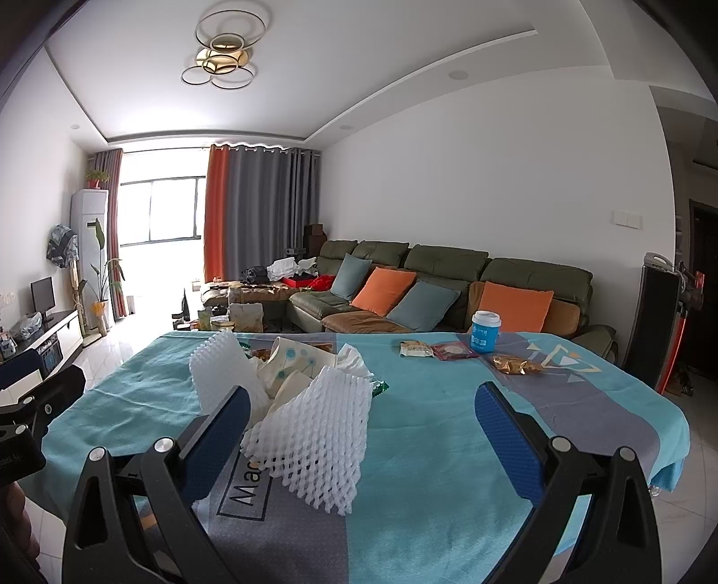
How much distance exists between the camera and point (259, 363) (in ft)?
0.96

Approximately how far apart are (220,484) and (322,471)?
95 mm

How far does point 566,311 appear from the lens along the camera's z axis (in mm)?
1107

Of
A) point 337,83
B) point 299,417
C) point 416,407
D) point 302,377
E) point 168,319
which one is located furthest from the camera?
point 168,319

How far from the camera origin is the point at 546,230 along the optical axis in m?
1.41

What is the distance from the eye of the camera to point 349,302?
7.671 feet

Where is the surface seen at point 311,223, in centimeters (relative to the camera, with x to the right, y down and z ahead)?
(-76.3, -134.8, 403.0)

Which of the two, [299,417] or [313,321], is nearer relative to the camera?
[299,417]

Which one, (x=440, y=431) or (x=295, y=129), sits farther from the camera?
(x=295, y=129)

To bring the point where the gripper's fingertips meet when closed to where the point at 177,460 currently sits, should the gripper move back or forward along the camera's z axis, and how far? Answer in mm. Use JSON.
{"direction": "back", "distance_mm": 71}

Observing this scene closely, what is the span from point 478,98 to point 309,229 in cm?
284.5

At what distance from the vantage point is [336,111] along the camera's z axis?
8.409 feet

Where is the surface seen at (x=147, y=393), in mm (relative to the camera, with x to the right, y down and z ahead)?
(-294, 112, 282)

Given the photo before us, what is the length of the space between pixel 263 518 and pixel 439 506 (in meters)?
0.14

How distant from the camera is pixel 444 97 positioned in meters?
1.88

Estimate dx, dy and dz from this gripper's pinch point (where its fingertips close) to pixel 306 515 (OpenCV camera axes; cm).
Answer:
(-4.3, 11.8, 3.5)

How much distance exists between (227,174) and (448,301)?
3376 millimetres

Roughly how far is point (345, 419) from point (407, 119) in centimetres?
298.6

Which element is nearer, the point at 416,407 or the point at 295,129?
the point at 416,407

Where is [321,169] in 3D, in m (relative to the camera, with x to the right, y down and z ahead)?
(-0.620, -2.210, 3.849)

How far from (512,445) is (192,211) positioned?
14.848ft

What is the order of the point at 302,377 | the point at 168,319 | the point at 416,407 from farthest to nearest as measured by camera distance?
the point at 168,319
the point at 416,407
the point at 302,377

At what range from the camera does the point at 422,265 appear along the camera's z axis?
206.3 cm

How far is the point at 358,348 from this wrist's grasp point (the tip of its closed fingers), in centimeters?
37.1

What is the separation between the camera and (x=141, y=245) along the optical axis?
3.11 m

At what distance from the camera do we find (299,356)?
11.77 inches

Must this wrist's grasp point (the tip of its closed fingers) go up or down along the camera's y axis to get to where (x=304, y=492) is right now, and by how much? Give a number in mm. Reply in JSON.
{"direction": "down", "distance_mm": 106}
